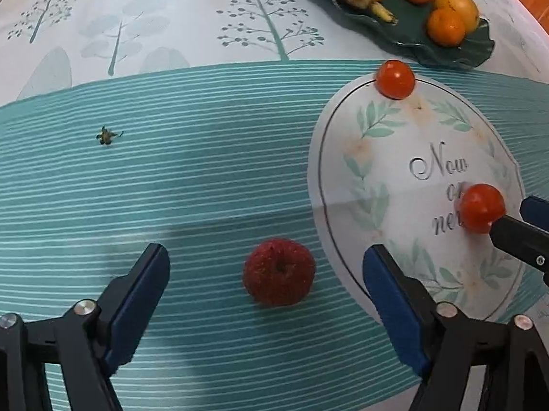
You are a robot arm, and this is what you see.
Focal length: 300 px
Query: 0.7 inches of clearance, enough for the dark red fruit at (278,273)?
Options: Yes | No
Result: No
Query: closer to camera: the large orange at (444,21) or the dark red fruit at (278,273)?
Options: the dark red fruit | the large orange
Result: the dark red fruit
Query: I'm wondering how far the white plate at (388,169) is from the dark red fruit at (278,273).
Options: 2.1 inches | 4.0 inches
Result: 4.0 inches
